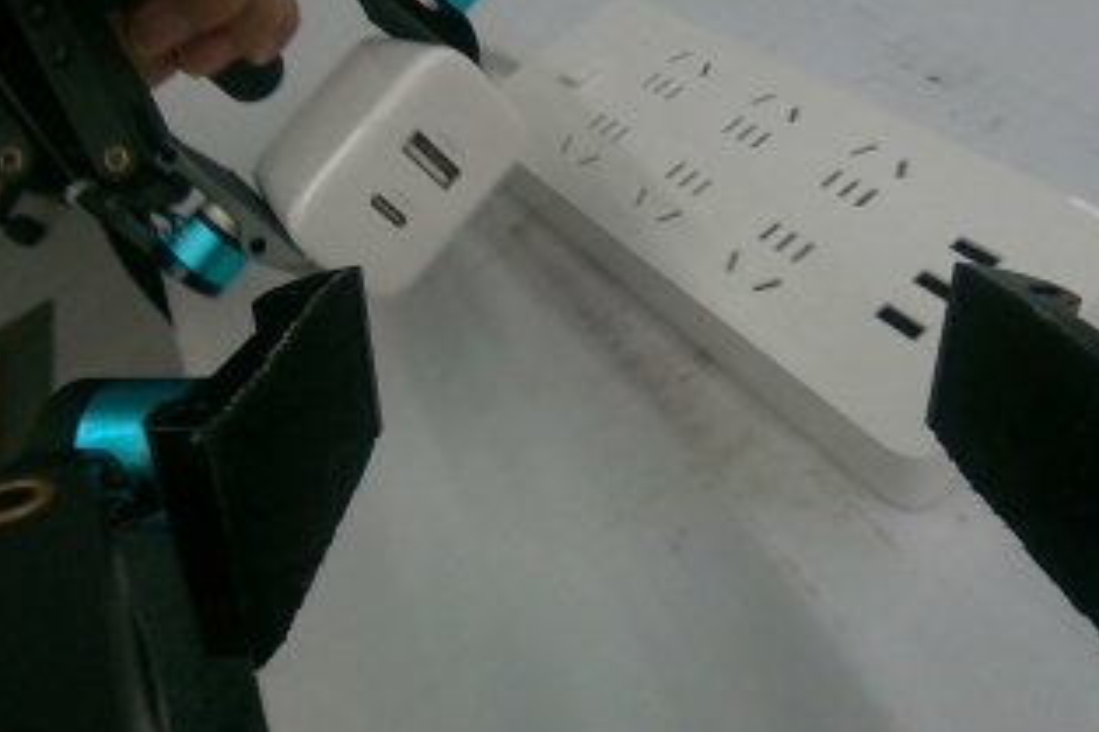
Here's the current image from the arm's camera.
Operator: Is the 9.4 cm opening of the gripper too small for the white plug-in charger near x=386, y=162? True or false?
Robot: False.
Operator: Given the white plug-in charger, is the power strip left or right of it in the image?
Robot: Right.
